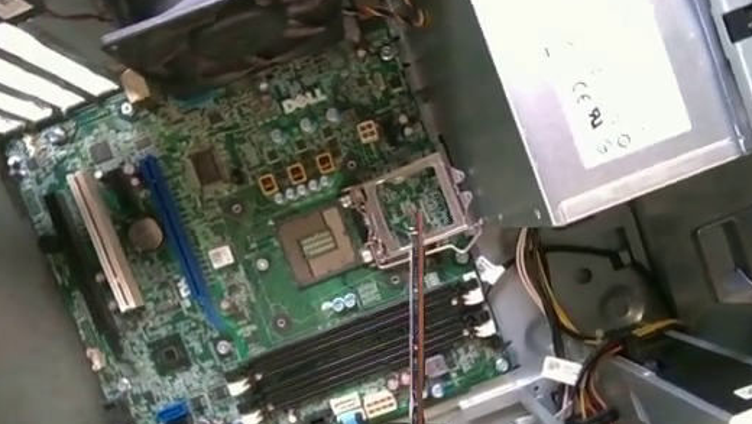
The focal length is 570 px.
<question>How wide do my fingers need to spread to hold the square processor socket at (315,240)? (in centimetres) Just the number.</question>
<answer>4.0</answer>
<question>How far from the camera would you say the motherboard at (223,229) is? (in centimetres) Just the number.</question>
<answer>35.1</answer>
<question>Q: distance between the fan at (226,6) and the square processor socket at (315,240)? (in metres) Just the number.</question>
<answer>0.161</answer>
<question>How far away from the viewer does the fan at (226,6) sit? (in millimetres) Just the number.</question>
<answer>215</answer>
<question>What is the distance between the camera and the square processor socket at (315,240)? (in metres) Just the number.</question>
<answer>0.352</answer>
